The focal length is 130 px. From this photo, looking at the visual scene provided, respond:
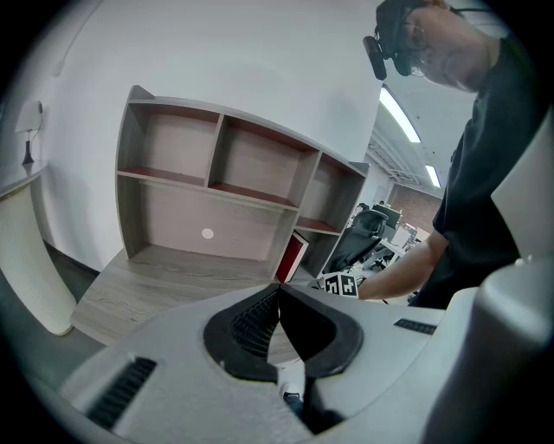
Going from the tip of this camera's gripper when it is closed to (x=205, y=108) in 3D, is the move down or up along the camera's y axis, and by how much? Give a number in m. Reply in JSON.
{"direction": "up", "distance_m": 0.339}

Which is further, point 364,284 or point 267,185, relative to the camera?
point 267,185

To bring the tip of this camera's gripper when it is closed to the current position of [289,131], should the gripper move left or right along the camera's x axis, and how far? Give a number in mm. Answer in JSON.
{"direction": "right", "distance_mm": 40}

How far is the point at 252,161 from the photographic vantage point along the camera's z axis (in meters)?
0.46

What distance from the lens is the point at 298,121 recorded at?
434 millimetres

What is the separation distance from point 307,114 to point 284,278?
2.270 ft

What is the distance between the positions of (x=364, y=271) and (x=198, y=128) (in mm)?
3178

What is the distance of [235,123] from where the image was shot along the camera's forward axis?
0.34 metres

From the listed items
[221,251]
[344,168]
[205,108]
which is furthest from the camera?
[221,251]

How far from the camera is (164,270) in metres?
0.39

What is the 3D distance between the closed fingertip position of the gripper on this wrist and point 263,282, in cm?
47.4

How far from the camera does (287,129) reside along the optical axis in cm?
43.7

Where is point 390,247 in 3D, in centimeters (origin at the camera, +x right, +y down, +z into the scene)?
(192.7, 48.2, 177.3)

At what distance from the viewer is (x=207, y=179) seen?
32.9 centimetres

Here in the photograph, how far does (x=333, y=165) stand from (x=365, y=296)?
498 mm

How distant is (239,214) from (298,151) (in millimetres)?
355

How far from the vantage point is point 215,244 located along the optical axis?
1.829 ft

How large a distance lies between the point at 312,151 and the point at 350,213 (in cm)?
31.3

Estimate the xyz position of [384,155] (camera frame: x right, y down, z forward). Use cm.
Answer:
(308.2, -181.5, 288.7)

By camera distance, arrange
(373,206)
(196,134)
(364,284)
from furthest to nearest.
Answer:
(373,206) → (196,134) → (364,284)

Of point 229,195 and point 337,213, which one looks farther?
point 337,213

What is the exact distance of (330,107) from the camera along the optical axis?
17.11 inches

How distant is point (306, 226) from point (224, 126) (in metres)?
0.45

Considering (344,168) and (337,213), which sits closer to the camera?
(344,168)

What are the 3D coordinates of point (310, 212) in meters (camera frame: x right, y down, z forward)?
(0.163, -0.035, 0.626)

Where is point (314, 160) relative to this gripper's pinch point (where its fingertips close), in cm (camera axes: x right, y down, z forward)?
(11.7, -24.6, 29.2)

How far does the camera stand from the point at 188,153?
1.262 feet
